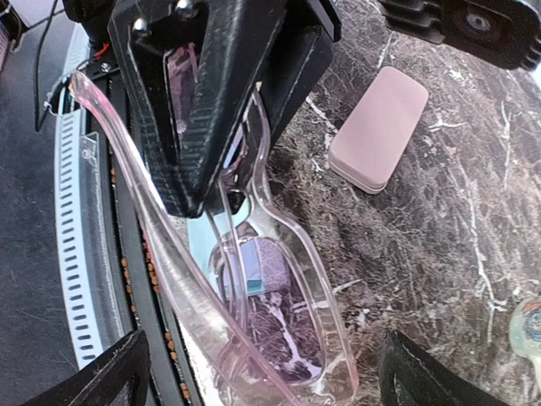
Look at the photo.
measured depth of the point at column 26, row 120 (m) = 0.331
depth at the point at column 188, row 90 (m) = 0.096
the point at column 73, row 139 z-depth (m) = 0.316
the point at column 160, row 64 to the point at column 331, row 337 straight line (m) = 0.256
